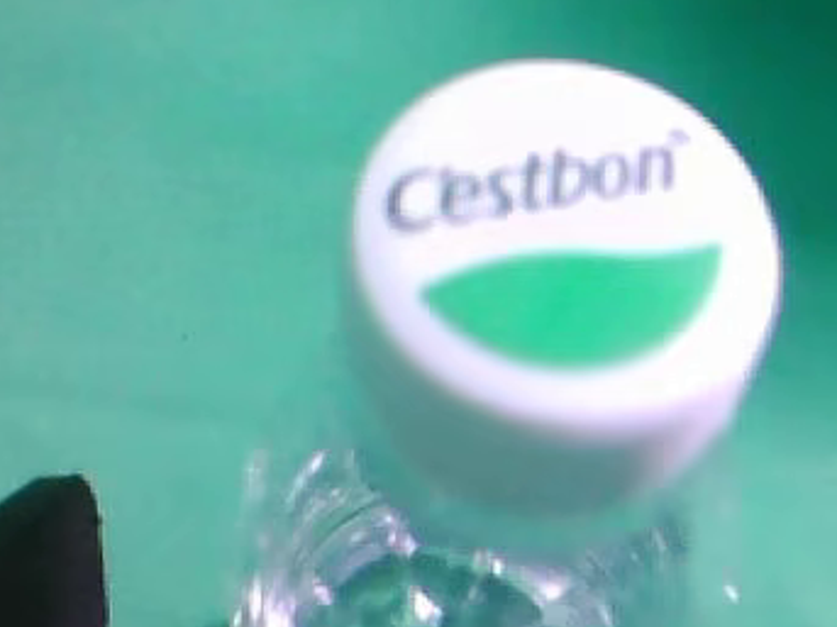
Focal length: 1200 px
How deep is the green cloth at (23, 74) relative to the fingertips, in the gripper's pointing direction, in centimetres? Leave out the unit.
20.7
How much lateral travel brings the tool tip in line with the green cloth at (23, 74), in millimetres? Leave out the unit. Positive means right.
-129
